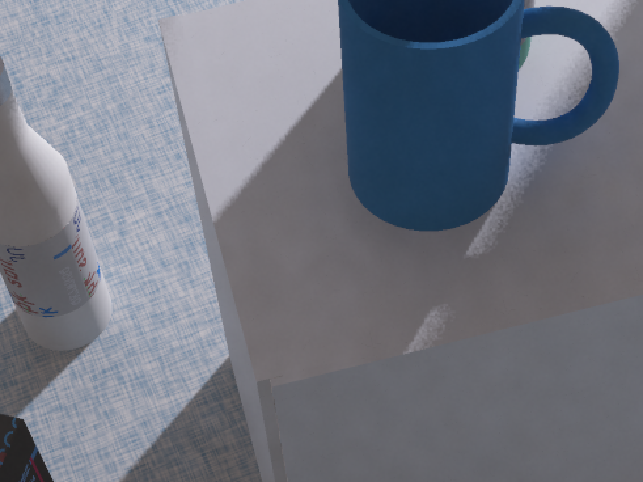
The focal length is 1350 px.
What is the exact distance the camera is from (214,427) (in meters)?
0.83

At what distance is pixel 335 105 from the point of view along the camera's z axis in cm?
58.4

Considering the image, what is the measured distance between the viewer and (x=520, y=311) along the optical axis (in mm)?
516

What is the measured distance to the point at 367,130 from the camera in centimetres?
50.8

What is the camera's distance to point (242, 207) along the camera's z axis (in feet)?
1.82

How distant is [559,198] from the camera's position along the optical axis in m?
0.55

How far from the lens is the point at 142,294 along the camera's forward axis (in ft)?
2.92

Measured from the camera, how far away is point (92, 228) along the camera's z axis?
0.93 metres

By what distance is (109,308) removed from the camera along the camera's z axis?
87.6cm
